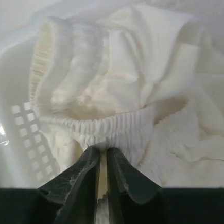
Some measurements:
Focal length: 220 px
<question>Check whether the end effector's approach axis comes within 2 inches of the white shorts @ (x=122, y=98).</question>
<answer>Yes</answer>
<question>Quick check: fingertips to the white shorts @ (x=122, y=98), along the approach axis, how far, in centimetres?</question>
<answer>I'd say 2.0 centimetres.</answer>
